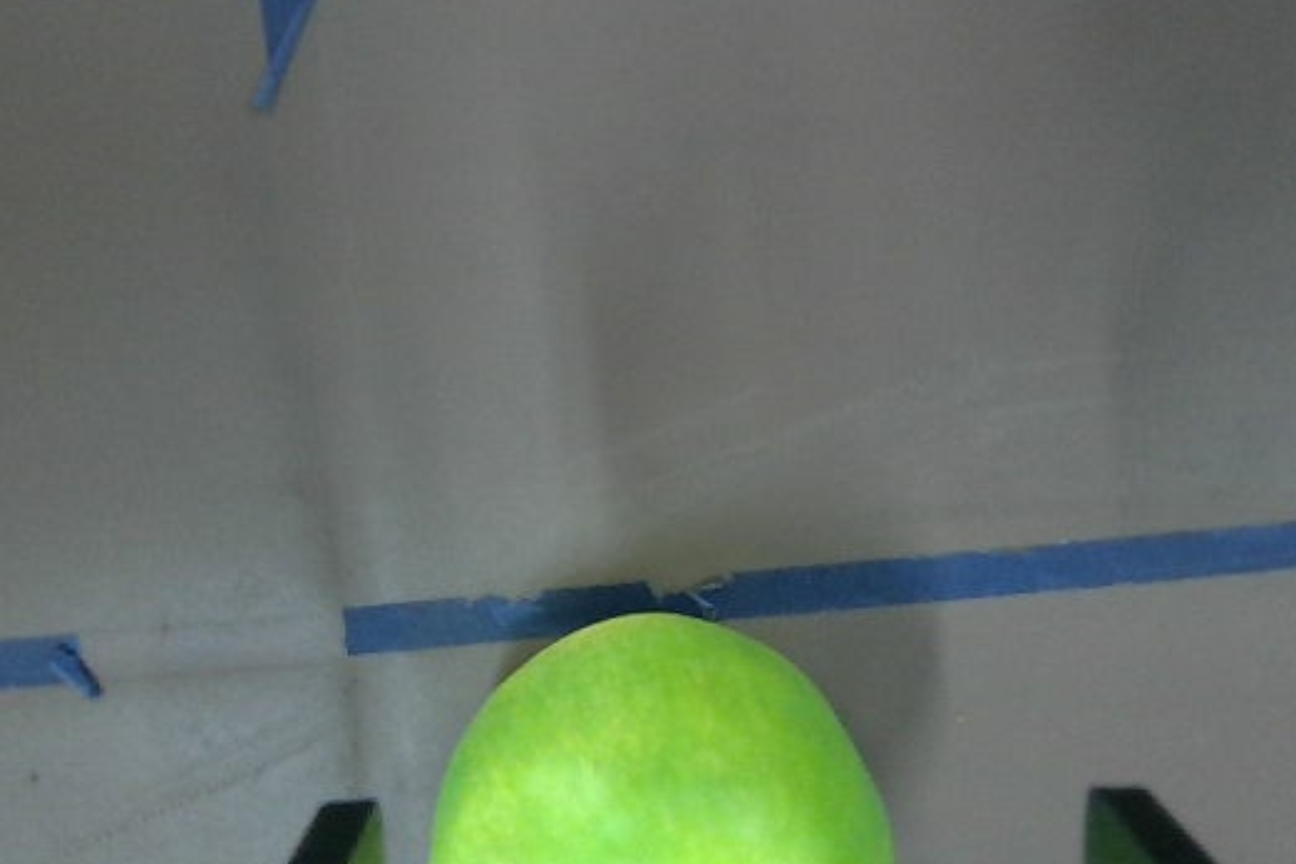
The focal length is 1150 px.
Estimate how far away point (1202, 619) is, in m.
0.229
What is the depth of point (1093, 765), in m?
0.235
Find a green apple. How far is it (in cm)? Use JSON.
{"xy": [661, 828], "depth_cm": 16.8}
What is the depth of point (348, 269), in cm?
20.9
